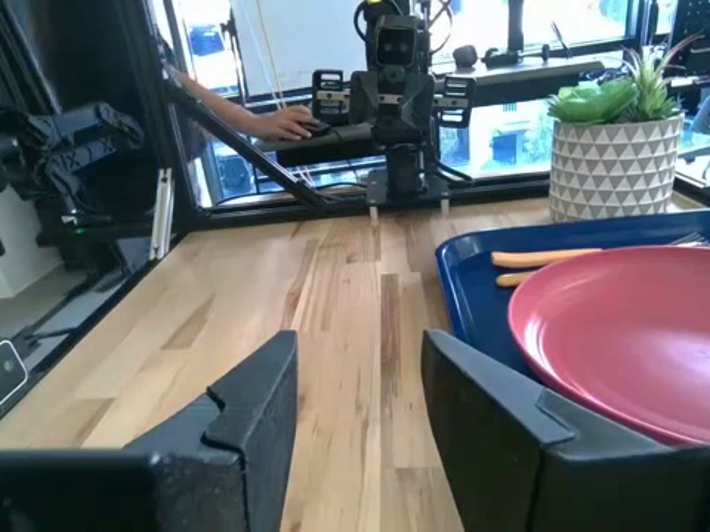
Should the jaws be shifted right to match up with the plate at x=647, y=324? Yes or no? yes
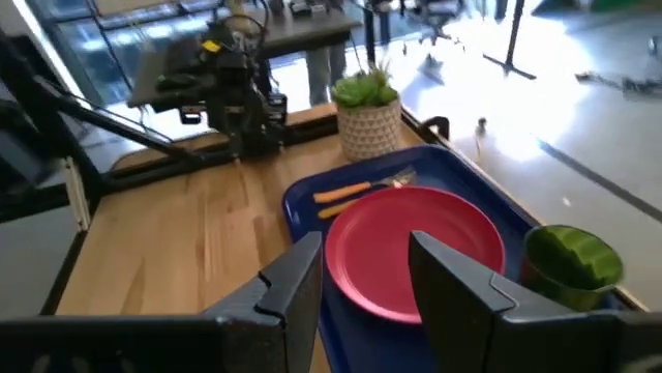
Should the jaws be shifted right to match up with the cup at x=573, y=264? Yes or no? yes
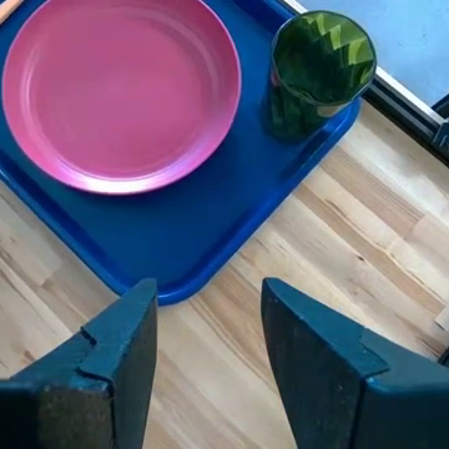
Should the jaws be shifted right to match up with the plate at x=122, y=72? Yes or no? no
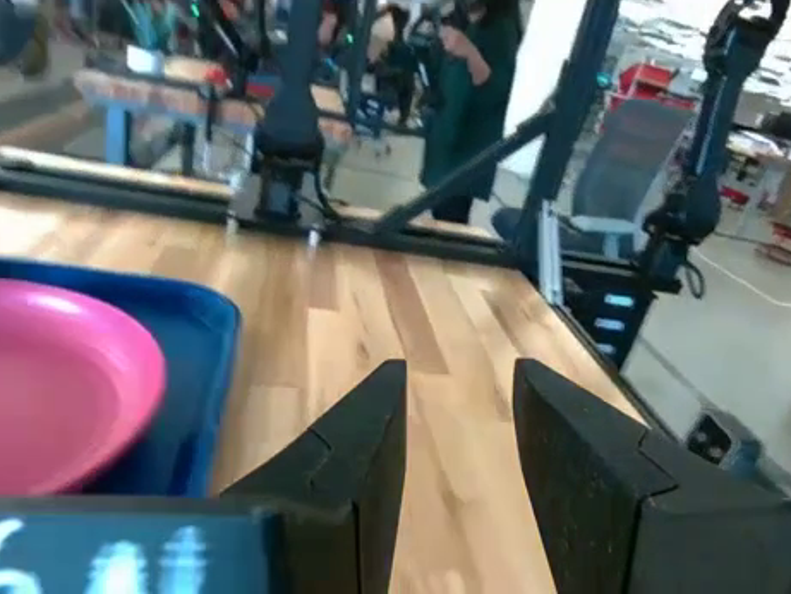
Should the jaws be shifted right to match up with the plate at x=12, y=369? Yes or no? no
